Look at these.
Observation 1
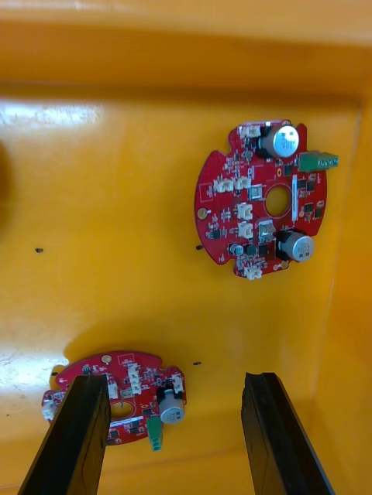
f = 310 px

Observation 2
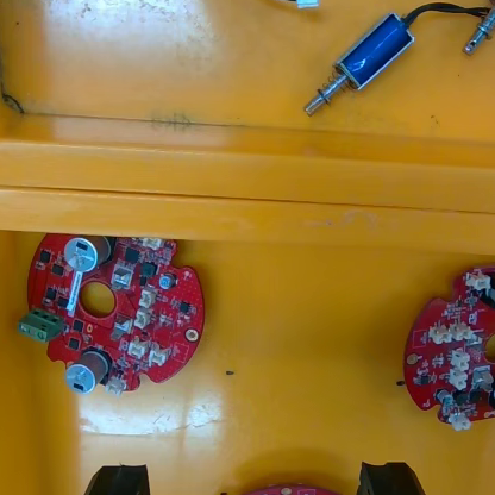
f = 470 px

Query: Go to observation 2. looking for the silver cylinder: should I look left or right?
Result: Left.
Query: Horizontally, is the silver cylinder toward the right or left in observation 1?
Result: Right.
